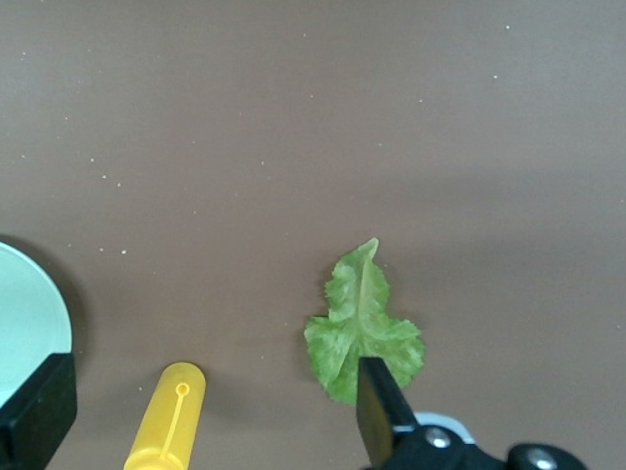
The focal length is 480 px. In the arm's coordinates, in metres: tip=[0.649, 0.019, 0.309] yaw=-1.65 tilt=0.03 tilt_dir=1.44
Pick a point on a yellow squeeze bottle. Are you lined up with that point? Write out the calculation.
Yellow squeeze bottle: pixel (157, 464)
Going straight down, the gripper lands at: (248, 217)
Offset right in the picture ≈ -0.066 m
Offset up in the picture ≈ -0.162 m
Picture right, in the arm's axes = (cos(yaw), sin(yaw)) = (cos(-1.65), sin(-1.65)) = (-0.079, -0.997)
Picture up, in the arm's axes = (-sin(yaw), cos(yaw)) = (0.997, -0.079)
Move = offset right × picture right + offset up × picture up = -0.066 × (-0.079, -0.997) + (-0.162) × (0.997, -0.079) = (-0.156, 0.079) m
Target = tip + move = (0.649, 0.019) + (-0.156, 0.079) = (0.493, 0.098) m
Distance to move = √((-0.156)² + 0.079²) = 0.175 m
Lined up (within 0.02 m)? 0.175 ≥ 0.02, so no
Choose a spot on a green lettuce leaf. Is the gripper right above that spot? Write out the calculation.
Green lettuce leaf: pixel (355, 330)
Going straight down, the gripper lands at: (248, 217)
Offset right in the picture ≈ 0.104 m
Offset up in the picture ≈ -0.113 m
Picture right, in the arm's axes = (cos(yaw), sin(yaw)) = (cos(-1.65), sin(-1.65)) = (-0.079, -0.997)
Picture up, in the arm's axes = (-sin(yaw), cos(yaw)) = (0.997, -0.079)
Move = offset right × picture right + offset up × picture up = 0.104 × (-0.079, -0.997) + (-0.113) × (0.997, -0.079) = (-0.121, -0.095) m
Target = tip + move = (0.649, 0.019) + (-0.121, -0.095) = (0.528, -0.076) m
Distance to move = √((-0.121)² + (-0.095)²) = 0.154 m
Lined up (within 0.02 m)? 0.154 ≥ 0.02, so no
